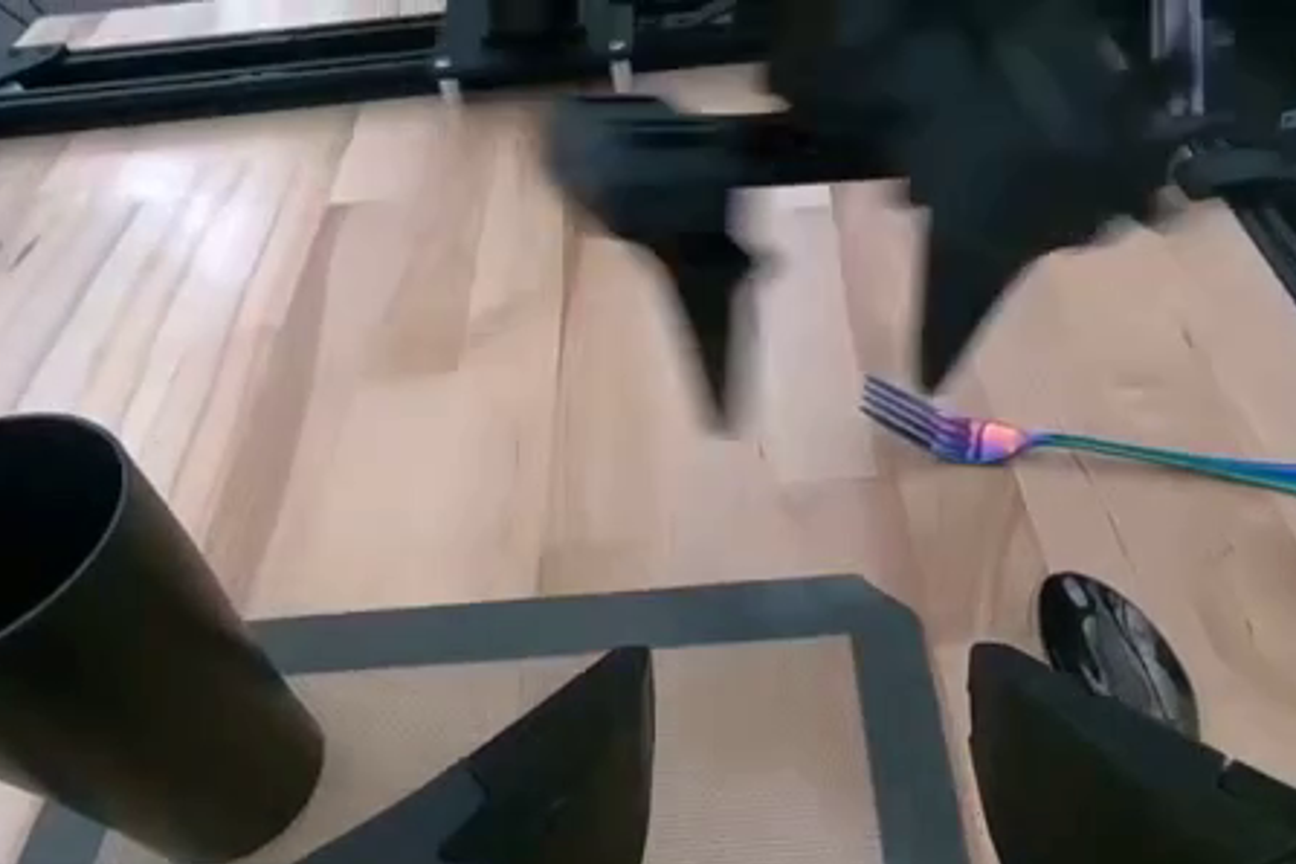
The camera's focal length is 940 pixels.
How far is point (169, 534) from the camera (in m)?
0.23
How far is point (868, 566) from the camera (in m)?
0.35
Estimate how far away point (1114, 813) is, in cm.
7.3
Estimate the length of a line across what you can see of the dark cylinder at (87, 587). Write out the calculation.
Actual size ≈ 7.8 cm
Opposite edges: (1, 778), (139, 475)
Size in the image = √((139 - 1)² + (778 - 475)²) = 333 px
